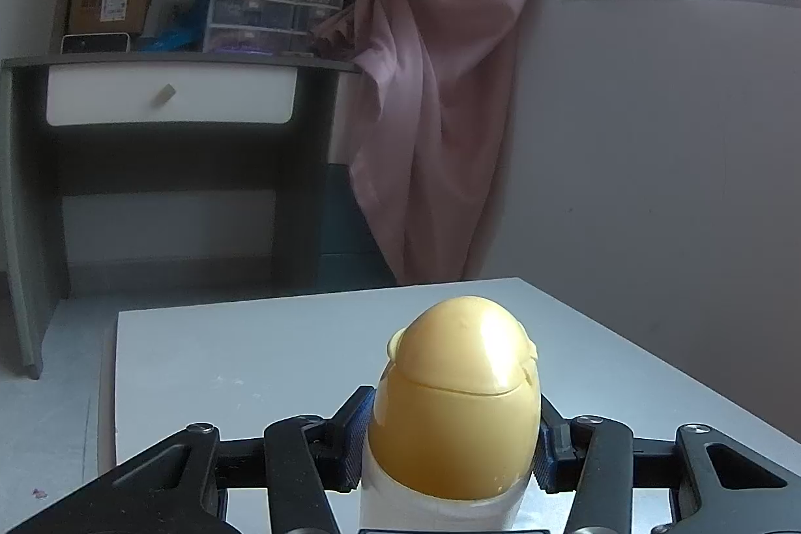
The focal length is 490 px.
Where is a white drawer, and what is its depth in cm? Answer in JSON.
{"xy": [103, 92], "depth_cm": 72.8}
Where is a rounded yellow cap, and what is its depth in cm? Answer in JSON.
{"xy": [454, 422], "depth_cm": 10.1}
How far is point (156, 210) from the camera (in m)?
1.29
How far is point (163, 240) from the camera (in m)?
1.34
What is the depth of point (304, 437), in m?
0.10
